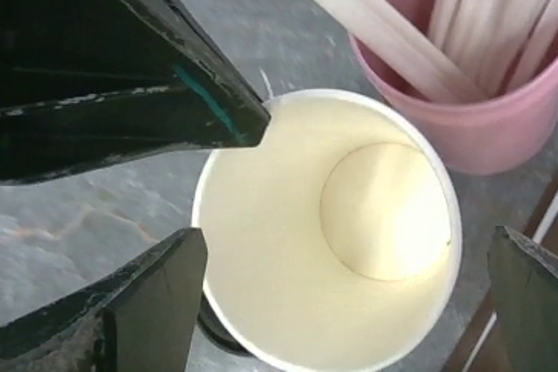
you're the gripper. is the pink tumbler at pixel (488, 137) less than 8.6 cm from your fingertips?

No.

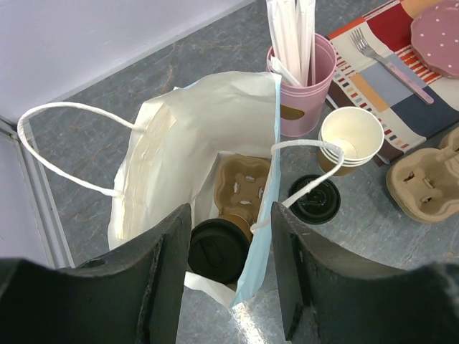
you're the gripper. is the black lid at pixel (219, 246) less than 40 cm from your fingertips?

Yes.

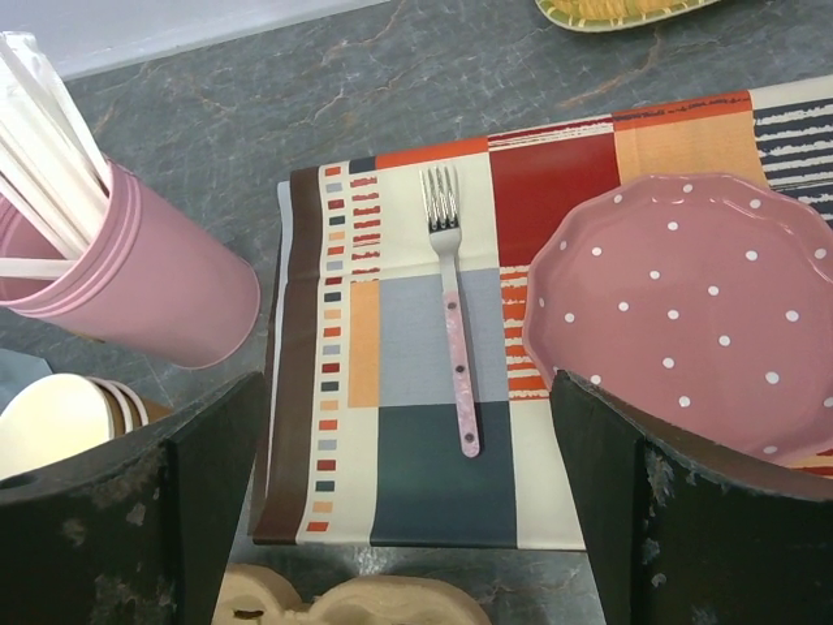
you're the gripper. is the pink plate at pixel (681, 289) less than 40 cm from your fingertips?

Yes.

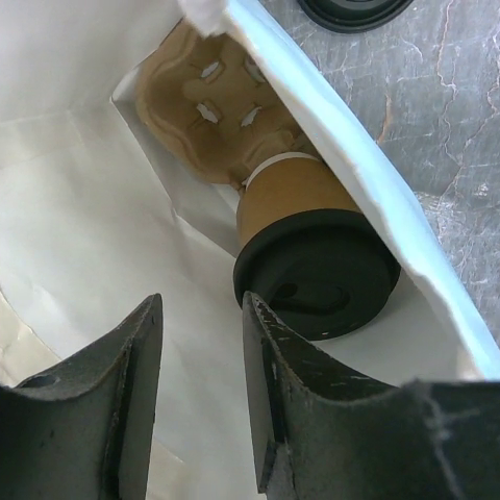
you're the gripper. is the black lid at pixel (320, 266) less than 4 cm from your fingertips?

No.

